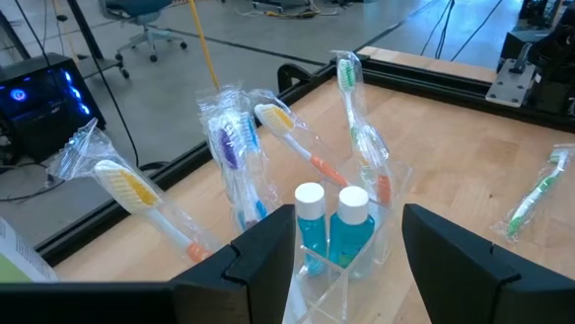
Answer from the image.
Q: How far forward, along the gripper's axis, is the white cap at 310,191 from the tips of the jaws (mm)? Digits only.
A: 124
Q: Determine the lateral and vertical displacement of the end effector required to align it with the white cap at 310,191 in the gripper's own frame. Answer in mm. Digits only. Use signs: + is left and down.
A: [17, 51]
